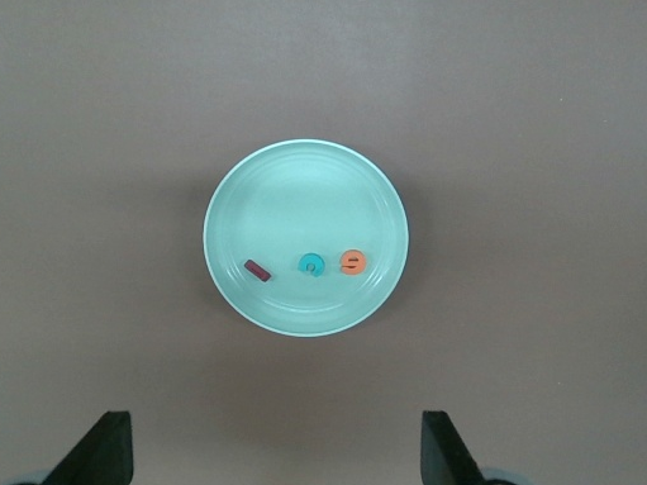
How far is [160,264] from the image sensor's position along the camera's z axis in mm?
502

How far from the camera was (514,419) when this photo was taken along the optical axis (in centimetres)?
56.2

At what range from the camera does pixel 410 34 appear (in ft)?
1.472

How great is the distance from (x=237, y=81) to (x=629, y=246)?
428 millimetres

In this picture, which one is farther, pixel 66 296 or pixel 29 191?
pixel 66 296

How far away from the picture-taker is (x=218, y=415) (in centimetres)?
55.1

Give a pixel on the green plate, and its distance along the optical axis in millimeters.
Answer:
[280, 199], 482 millimeters

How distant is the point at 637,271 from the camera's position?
20.38 inches

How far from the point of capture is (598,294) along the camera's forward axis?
1.716 ft

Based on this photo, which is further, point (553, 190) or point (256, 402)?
point (256, 402)

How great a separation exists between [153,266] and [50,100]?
18.7cm

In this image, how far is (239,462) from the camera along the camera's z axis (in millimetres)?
569

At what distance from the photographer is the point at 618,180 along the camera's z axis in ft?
1.610

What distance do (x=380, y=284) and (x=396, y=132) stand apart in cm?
15.0

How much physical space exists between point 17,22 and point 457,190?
444 mm

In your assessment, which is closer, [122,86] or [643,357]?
[122,86]

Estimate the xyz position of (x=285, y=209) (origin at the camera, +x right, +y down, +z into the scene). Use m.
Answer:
(-0.038, -0.033, 0.485)

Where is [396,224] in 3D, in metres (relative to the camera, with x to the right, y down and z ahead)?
(0.070, -0.017, 0.475)
